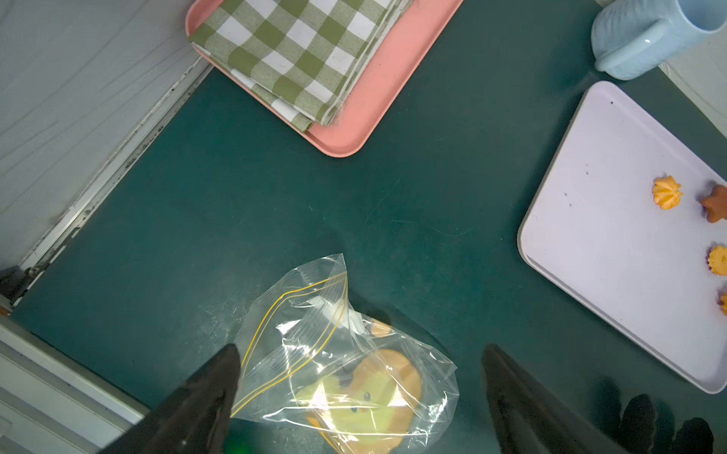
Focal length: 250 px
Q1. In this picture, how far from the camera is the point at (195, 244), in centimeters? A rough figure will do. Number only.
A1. 26

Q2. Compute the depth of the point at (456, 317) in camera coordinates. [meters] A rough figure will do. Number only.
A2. 0.30

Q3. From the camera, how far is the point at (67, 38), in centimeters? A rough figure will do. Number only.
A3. 20

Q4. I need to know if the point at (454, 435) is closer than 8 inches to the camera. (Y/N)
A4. N.

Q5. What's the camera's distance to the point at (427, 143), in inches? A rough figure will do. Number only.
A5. 12

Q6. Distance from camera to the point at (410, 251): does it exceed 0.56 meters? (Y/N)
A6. N.

